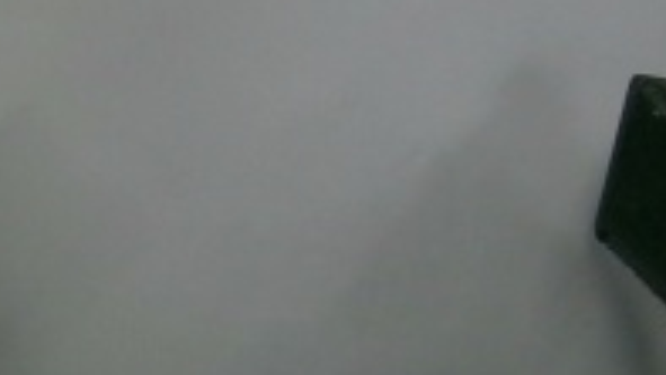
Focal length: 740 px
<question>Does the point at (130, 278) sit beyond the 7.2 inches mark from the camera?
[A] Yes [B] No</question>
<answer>[B] No</answer>
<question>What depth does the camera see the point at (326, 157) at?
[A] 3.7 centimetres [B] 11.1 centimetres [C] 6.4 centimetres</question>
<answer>[B] 11.1 centimetres</answer>
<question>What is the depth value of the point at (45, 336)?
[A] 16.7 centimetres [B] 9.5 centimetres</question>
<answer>[B] 9.5 centimetres</answer>
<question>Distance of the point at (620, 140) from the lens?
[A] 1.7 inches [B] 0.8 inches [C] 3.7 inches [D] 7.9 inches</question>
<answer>[C] 3.7 inches</answer>
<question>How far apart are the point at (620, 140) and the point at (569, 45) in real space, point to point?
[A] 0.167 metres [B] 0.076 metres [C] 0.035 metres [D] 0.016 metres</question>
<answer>[C] 0.035 metres</answer>
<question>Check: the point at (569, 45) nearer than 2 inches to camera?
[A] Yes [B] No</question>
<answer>[B] No</answer>
